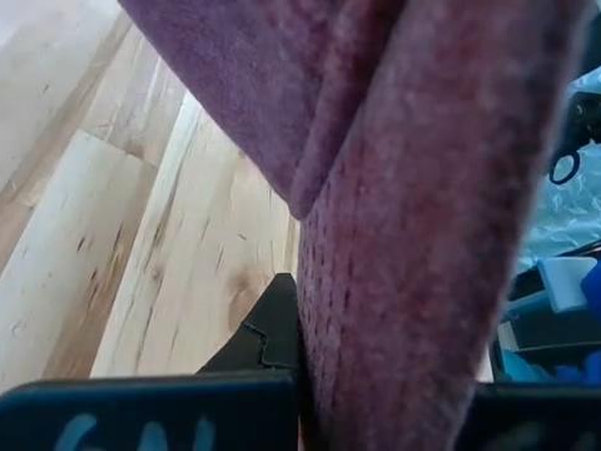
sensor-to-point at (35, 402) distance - 3.3 cm
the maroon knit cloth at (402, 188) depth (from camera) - 4.9 cm
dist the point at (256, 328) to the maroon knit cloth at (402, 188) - 4.1 cm
